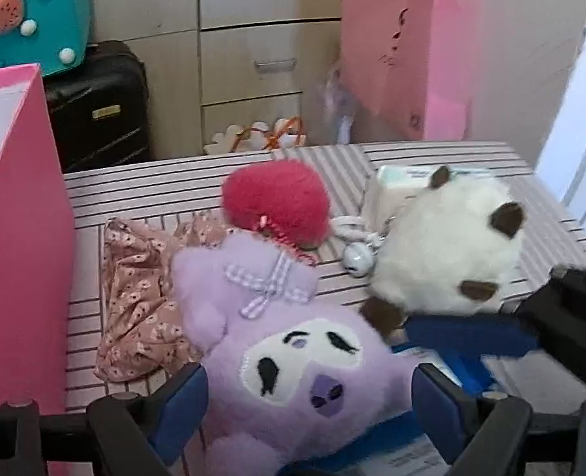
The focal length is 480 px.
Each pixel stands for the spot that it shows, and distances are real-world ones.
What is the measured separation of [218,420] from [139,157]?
0.771 m

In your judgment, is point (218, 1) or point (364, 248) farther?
point (218, 1)

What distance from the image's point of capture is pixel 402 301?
0.773 ft

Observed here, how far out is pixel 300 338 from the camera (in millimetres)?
167

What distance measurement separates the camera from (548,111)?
1.756 feet

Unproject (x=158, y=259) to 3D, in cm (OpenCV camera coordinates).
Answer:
(-6.2, 0.9, 21.6)

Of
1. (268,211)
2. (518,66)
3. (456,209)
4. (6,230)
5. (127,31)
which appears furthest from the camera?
(127,31)

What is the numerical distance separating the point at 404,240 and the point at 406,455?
103 mm

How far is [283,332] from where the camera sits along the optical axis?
0.169m

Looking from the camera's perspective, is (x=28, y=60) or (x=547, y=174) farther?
(x=28, y=60)

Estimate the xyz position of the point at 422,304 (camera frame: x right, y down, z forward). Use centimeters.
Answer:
(6.3, 3.2, 22.9)

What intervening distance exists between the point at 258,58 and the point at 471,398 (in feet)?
3.417

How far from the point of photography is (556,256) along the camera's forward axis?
0.987 feet

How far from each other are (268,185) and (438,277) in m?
0.107

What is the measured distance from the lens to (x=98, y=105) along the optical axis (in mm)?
742

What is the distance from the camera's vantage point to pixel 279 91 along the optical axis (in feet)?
3.676

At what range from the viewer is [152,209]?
301 millimetres
